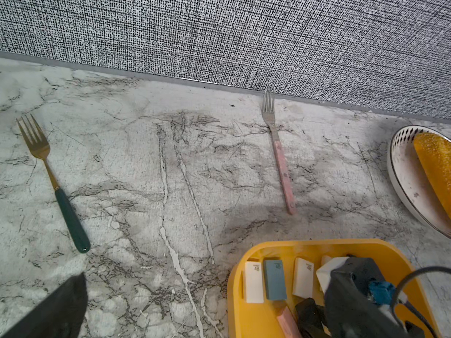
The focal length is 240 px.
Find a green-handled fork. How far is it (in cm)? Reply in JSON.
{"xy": [36, 140], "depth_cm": 33.3}
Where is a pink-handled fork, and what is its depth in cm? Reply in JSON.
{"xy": [269, 98], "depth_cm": 45.6}
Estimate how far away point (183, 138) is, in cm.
38.6
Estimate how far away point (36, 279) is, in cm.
27.2
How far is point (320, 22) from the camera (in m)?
0.387
